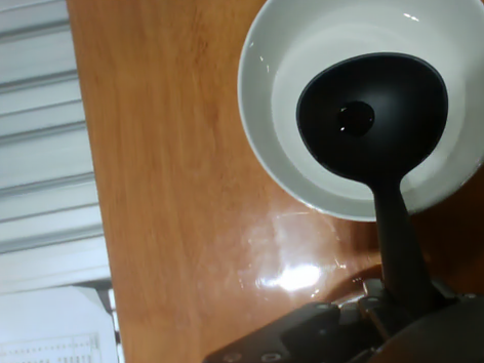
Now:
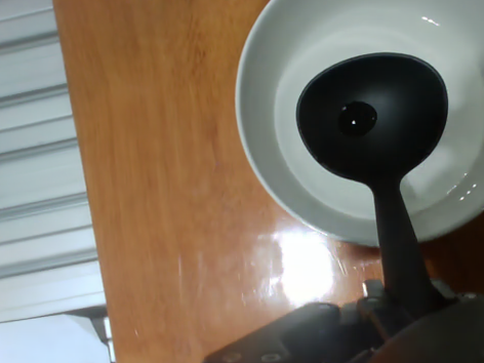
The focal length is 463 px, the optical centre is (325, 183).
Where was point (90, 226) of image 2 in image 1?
[97, 203]
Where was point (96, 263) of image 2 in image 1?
[102, 238]
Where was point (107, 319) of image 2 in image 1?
[111, 291]
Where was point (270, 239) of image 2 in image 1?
[265, 218]
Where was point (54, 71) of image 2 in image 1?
[62, 58]
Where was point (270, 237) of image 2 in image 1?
[265, 216]
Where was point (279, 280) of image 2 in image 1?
[274, 257]
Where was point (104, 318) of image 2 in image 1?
[108, 290]
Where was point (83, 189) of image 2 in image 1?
[90, 169]
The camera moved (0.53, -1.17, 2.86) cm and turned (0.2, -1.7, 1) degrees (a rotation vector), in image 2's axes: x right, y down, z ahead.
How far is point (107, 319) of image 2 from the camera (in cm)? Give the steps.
Same point in image 1: (111, 291)
Lens distortion: small
Corrected for the turn = (111, 291) rotated by (-0.2, 1.7, -1) degrees = (129, 295)
Parallax in y = 295 - 319 = -24 px
Pixels from centre = 295 - 183 = 112 px
Depth = (focal length × move down - pixels from centre × move ahead) / parallax = (463 × (-1.17) - 112 × 2.86) / (-24) = (-541.71 - 320.32) / (-24) = -862.03 / (-24) = 35.9 cm
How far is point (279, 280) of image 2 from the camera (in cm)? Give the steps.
Same point in image 1: (274, 257)
Lens distortion: small
Corrected for the turn = (274, 257) rotated by (-0.2, 1.7, -1) degrees = (289, 259)
Parallax in y = 259 - 280 = -21 px
Pixels from centre = 259 - 183 = 76 px
Depth = (focal length × move down - pixels from centre × move ahead) / parallax = (463 × (-1.17) - 76 × 2.86) / (-21) = (-541.71 - 217.36) / (-21) = -759.07 / (-21) = 36.1 cm
